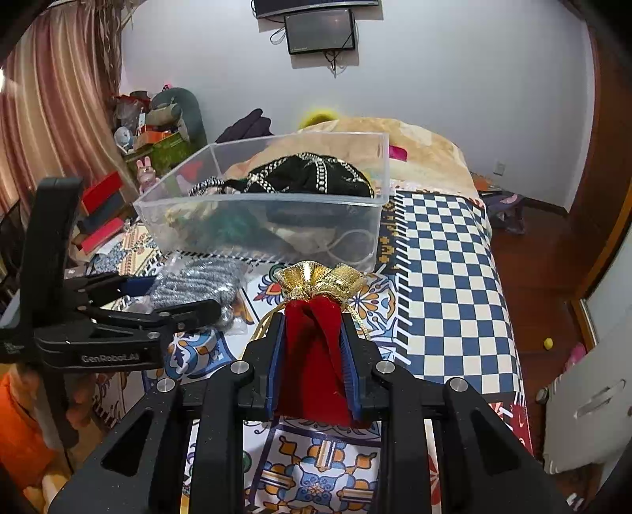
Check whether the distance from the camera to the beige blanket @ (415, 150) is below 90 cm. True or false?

True

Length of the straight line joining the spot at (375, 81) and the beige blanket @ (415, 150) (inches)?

About 34.7 in.

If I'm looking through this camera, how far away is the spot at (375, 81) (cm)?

113.7 cm or so.

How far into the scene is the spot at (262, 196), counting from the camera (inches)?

About 6.7 in.

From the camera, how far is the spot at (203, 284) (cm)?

About 18.5 cm.

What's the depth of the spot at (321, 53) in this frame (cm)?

About 107.2 cm.

